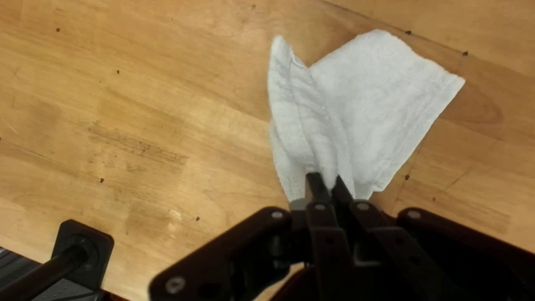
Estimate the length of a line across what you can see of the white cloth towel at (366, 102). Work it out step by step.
Physical span: about 18.8 cm
Endpoints: (363, 33), (371, 193)
Span in pixels = sqrt((371 - 363)^2 + (193 - 33)^2) = 160 px
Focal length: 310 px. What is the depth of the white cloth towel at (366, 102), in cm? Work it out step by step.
Depth = focal length * physical span / span in pixels = 310 * 18.8 / 160 = 36.4 cm
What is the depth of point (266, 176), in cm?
38.9
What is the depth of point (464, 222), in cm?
37.7
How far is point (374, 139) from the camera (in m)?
0.37
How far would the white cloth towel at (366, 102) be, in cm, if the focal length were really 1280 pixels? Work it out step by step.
Depth = focal length * physical span / span in pixels = 1280 * 18.8 / 160 = 150.4 cm
